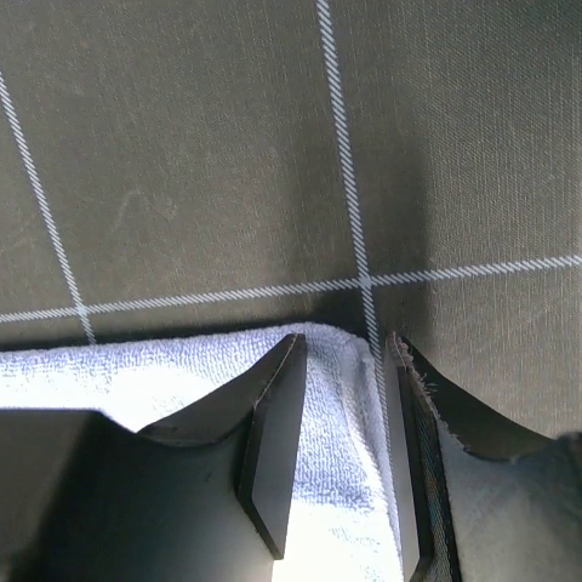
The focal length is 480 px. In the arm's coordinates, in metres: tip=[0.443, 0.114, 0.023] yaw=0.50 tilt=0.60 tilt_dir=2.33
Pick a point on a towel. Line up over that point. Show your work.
Towel: pixel (341, 538)
Where the gripper would land: (345, 343)
Error right in the image ≈ -0.001 m
Error up in the image ≈ -0.081 m
Image right, in the arm's axes = (cos(yaw), sin(yaw)) = (cos(0.50), sin(0.50)) = (0.878, 0.479)
Image up, in the arm's axes = (-sin(yaw), cos(yaw)) = (-0.479, 0.878)
Move = error right × image right + error up × image up = -0.001 × (0.878, 0.479) + (-0.081) × (-0.479, 0.878) = (0.038, -0.072) m
Goal = tip + move = (0.443, 0.114) + (0.038, -0.072) = (0.481, 0.042) m
Length of the move = √(0.038² + (-0.072)²) = 0.081 m
Already lined up (within 0.02 m)? 0.081 ≥ 0.02, so no
